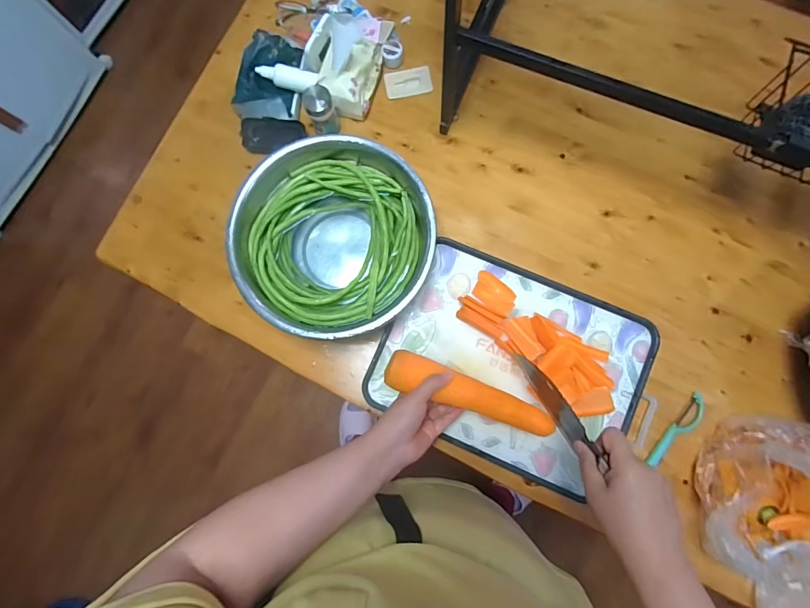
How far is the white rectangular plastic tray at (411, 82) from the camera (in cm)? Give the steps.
Edge pixels: (385, 87), (431, 78)
True size ≈ 8.3 cm
Size in the image = √((431 − 385)² + (87 − 78)²) = 47 px
Focal length ≈ 400 px
Distance = focal length × true size ÷ size in the image = 400 × 8.3 ÷ 47 = 70.6 cm
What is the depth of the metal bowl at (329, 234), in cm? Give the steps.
Edge pixels: (225, 239), (436, 239)
True size ≈ 32.3 cm
Size in the image = 436 − 225 = 211 px
Distance = focal length × true size ÷ size in the image = 400 × 32.3 ÷ 211 = 61.2 cm
